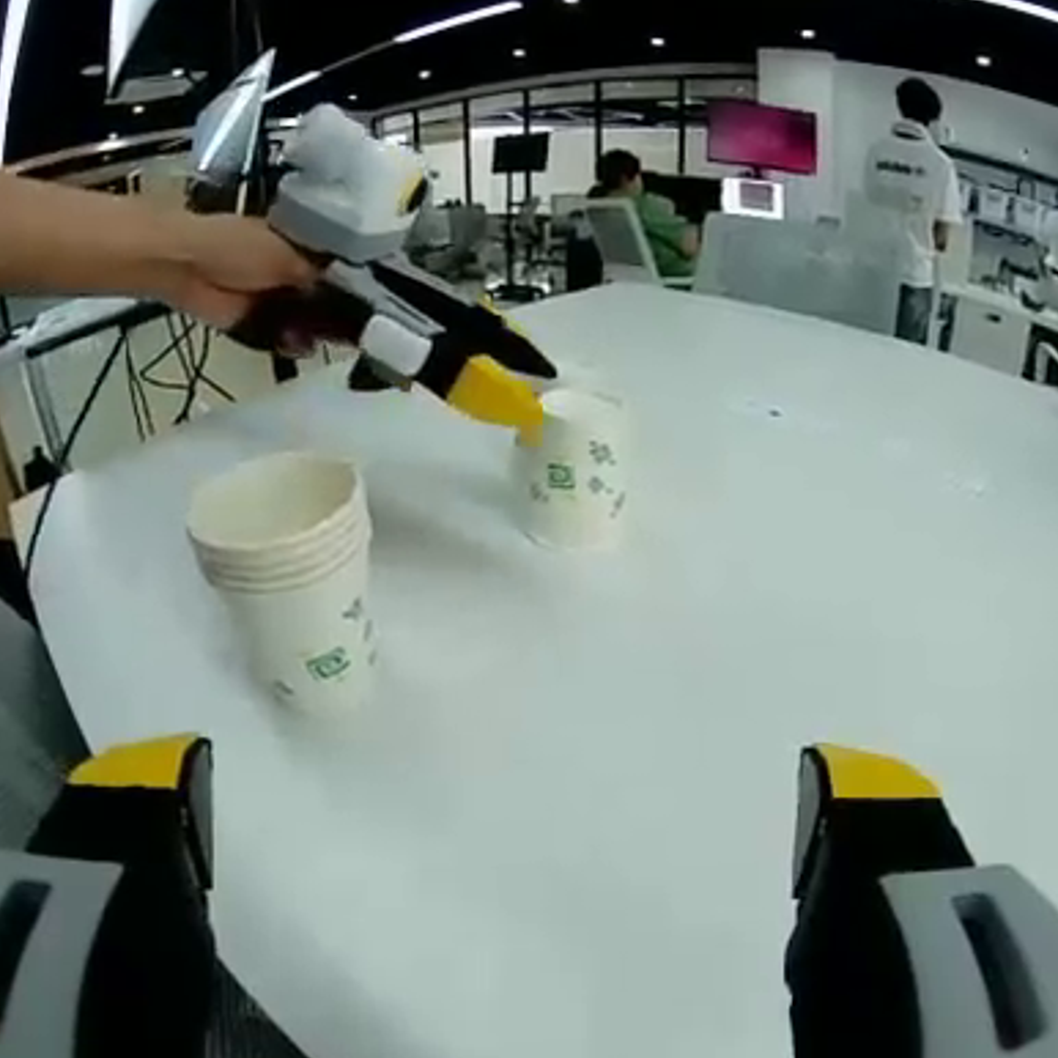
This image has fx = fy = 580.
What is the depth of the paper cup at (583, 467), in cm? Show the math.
Real size ~ 6.8 cm
Edge pixels: (513, 467), (626, 467)
Apparent size = 626 - 513 = 113 px
Distance = focal length * real size / apparent size = 580 * 6.8 / 113 = 34.9 cm
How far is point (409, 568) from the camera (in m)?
0.339
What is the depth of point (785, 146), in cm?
237.0
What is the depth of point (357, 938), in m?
0.145
